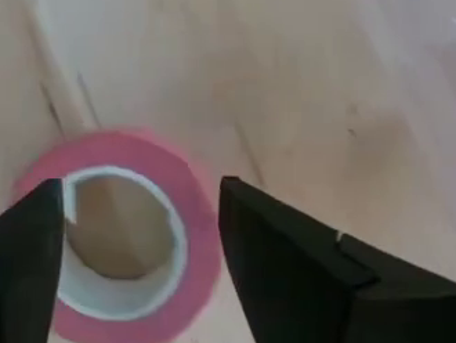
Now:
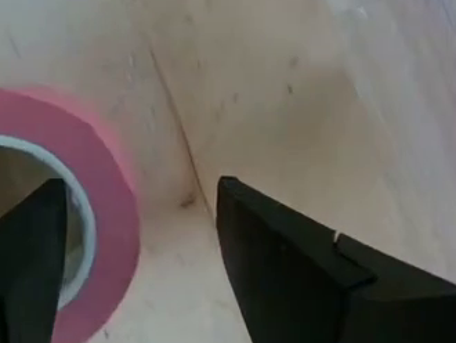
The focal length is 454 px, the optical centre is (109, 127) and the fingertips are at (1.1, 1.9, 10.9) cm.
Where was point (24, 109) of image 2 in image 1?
[126, 146]
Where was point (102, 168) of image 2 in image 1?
[195, 194]
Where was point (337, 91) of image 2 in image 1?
[394, 134]
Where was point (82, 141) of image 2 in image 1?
[173, 170]
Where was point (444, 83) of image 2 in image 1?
out of view
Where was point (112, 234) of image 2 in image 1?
[200, 248]
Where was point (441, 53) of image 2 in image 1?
out of view
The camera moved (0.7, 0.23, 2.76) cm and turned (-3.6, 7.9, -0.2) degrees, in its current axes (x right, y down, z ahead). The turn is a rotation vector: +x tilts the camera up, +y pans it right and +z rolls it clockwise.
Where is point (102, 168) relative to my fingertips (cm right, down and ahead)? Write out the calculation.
Match in image 1: (195, 194)
Lens distortion: small
Corrected for the turn = (195, 194) rotated by (3.6, -7.9, 0.2) degrees = (131, 164)
Shift in x = 131 - 102 = 29 px
Pixels from centre = 131 - 109 = 22 px
Depth = (focal length · move right - pixels from centre · move ahead) / shift = (454 · 0.7 - 22 · 2.76) / 29 = (317.8 - 60.72) / 29 = 257.08 / 29 = 8.9 cm
Right of the camera = (x - centre x) · depth / focal length = (102 - 109) · 8.9 / 454 = -0.1 cm
Down from the camera = (y - centre y) · depth / focal length = (168 - 127) · 8.9 / 454 = 0.8 cm
From the fingertips = (right, down, depth) - fingertips = (-0.1, 0.8, 8.9) - (1.1, 1.9, 10.9) = (-1.2, -1.1, -2.0) cm
Would closing now pinch that exact spot? maybe
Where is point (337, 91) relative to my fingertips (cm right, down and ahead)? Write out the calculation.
Match in image 1: (394, 134)
Lens distortion: small, but the parallax is too slight for a reliable depth
Estimated depth ≈ 11.1 cm
Right of the camera = (x - centre x) · depth / focal length = (337 - 109) · 11.1 / 454 = 5.6 cm
Down from the camera = (y - centre y) · depth / focal length = (91 - 127) · 11.1 / 454 = -0.9 cm
From the fingertips = (right, down, depth) - fingertips = (5.6, -0.9, 11.1) - (1.1, 1.9, 10.9) = (4.5, -2.8, 0.2) cm
Would closing now pinch that exact spot? no
